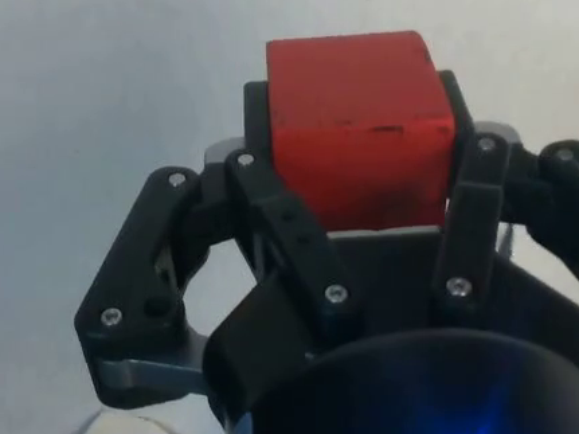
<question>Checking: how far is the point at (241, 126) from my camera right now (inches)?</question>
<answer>About 18.0 in.</answer>
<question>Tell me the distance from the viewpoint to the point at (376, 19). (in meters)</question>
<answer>About 0.417 m.</answer>
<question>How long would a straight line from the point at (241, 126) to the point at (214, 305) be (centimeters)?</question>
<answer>About 14.2 cm.</answer>
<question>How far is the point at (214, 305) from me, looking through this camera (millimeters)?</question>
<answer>About 543 mm.</answer>
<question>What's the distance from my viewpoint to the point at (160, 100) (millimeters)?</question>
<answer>About 447 mm.</answer>
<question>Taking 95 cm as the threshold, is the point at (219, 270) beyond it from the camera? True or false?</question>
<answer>False.</answer>
